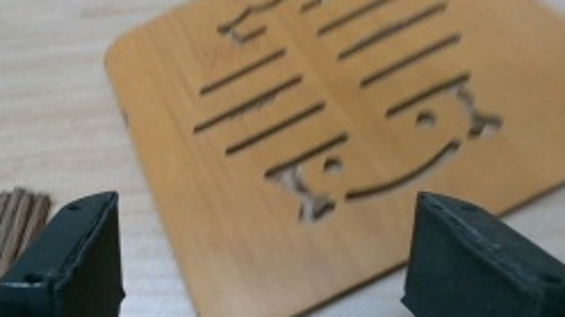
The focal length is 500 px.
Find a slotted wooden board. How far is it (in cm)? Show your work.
Pixel: (370, 76)
Endpoints: (157, 202), (544, 8)
Size in pixels = √((544 - 157)² + (202 - 8)²) = 433 px
Physical size ≈ 14.0 cm
Distance from the camera = focal length · physical size / size in pixels = 500 · 14.0 / 433 = 16.2 cm
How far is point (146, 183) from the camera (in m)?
0.169
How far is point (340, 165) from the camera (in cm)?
15.1
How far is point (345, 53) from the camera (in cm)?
17.1
